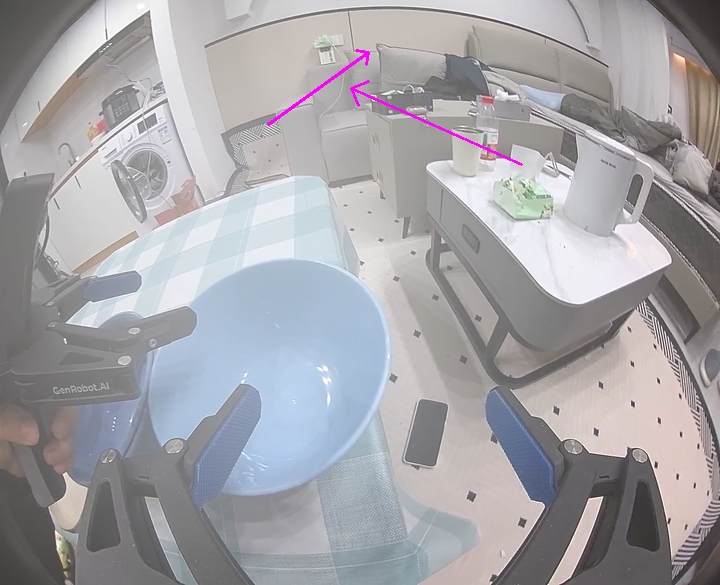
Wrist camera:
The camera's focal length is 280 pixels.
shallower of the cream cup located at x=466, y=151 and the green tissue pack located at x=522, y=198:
the green tissue pack
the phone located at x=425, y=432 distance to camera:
60.5 centimeters
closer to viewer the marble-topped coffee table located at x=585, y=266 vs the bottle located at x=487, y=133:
the marble-topped coffee table
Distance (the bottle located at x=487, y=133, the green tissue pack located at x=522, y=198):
26.1 centimeters
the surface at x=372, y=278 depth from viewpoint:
94.4 centimeters
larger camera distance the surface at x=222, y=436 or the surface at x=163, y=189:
the surface at x=163, y=189
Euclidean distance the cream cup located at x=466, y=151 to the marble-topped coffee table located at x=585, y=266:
41.0 centimeters
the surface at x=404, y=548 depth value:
14.0 centimeters
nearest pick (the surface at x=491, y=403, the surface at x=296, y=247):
the surface at x=491, y=403
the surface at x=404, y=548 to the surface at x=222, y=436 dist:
15.8 centimeters
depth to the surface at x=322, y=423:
18.4 centimeters
